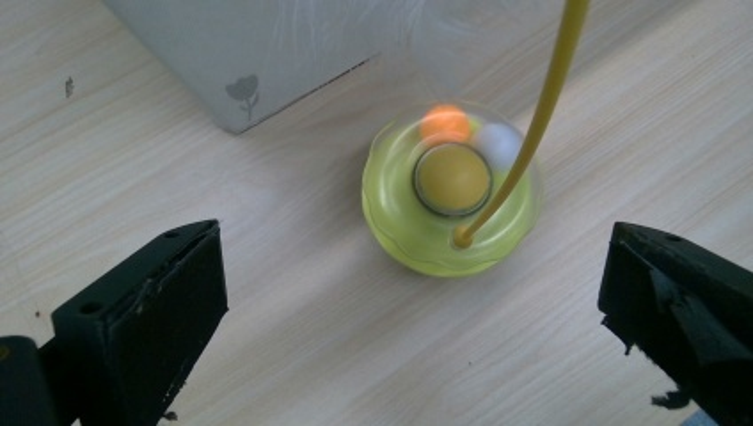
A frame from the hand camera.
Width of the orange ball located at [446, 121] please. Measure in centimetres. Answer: 2.4 centimetres
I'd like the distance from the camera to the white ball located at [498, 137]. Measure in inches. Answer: 7.2 inches
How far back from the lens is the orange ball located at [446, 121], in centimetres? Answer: 18.5 centimetres
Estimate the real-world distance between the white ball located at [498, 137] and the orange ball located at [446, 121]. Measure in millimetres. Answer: 26 millimetres
